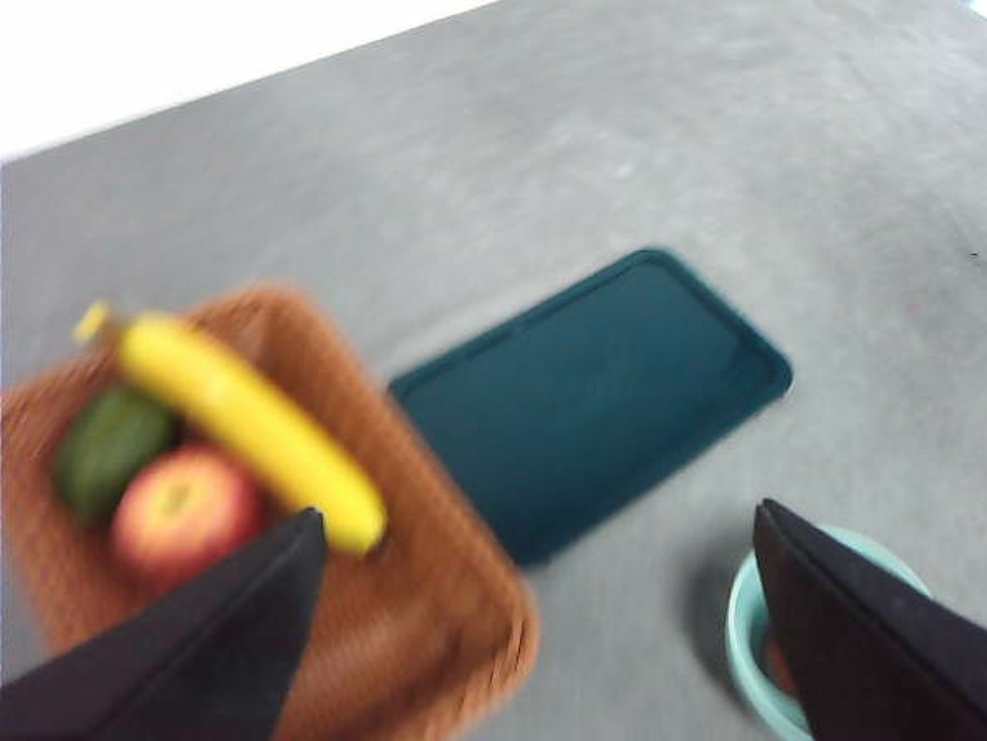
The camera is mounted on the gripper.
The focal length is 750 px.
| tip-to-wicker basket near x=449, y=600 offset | 5.2 centimeters left, then 20.7 centimeters down, then 23.5 centimeters forward |
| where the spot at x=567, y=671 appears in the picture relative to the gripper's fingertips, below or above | below |
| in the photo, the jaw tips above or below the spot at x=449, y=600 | above |
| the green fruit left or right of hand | left |
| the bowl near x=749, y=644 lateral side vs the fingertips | right |
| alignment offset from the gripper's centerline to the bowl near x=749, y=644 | 11.7 centimeters right, then 24.1 centimeters down |
